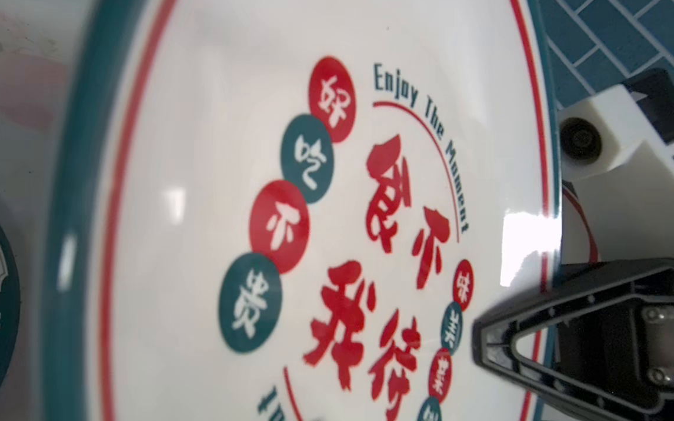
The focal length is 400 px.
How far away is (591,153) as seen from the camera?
19.2 centimetres

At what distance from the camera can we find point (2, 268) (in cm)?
17.7

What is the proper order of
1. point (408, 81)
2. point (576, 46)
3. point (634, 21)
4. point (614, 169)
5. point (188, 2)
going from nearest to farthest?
1. point (188, 2)
2. point (408, 81)
3. point (614, 169)
4. point (634, 21)
5. point (576, 46)

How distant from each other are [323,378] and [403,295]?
0.144 ft

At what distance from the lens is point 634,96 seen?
187 millimetres

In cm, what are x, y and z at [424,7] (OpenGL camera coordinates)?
(2.5, 5.9, -13.5)

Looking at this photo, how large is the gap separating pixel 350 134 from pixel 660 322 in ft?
0.409

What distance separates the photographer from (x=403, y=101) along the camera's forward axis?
0.133 m

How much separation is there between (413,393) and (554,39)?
0.741 m

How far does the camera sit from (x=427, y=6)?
0.136 metres

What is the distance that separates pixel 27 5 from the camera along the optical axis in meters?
0.306

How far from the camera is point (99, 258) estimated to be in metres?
0.048

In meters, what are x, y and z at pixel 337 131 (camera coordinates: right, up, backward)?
(-0.001, 0.019, -0.108)

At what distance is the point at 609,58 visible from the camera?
27.05 inches

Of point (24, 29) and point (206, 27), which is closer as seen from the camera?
point (206, 27)

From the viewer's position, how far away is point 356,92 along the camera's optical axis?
0.372 feet

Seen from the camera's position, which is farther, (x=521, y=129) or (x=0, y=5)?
(x=0, y=5)

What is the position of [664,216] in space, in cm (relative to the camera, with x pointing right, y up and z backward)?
(12.4, -0.3, -18.7)

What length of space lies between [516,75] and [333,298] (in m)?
0.121

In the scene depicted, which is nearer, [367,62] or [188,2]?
[188,2]

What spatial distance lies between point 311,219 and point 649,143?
0.149m

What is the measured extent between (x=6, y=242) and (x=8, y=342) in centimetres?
5.2

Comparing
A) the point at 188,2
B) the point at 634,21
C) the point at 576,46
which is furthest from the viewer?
the point at 576,46
